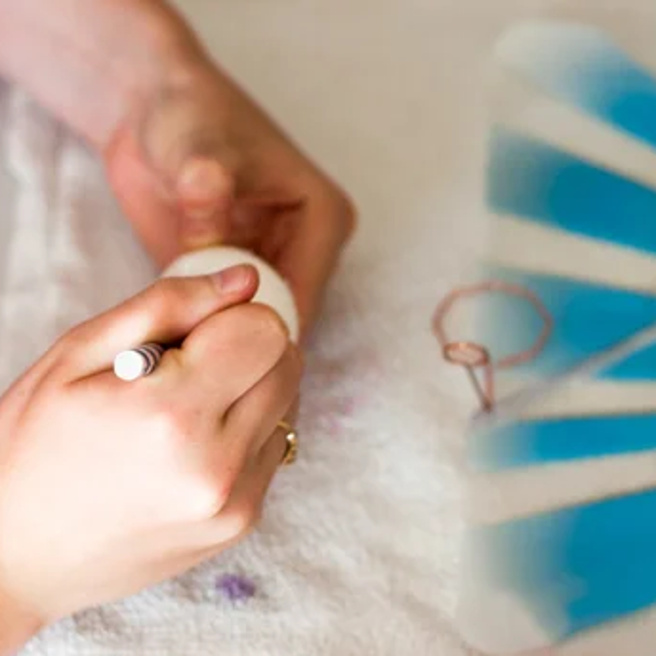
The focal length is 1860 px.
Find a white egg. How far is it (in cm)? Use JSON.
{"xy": [233, 258], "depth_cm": 62.6}
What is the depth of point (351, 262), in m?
0.714
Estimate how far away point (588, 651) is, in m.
0.624
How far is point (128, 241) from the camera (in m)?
0.717
